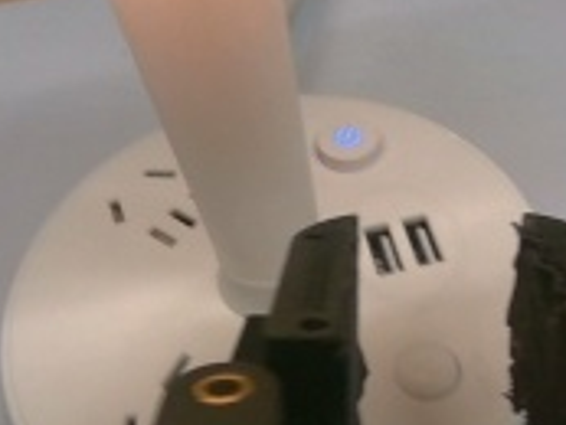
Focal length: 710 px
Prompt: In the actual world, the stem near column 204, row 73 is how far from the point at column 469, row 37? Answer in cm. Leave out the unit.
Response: 16.3

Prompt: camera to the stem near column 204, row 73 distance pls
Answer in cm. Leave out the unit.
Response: 10.1

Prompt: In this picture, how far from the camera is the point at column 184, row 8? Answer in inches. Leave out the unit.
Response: 3.7

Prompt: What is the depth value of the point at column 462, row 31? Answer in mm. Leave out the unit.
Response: 243

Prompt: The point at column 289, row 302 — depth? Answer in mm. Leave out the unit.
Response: 82

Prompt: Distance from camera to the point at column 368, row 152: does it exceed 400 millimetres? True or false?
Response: false

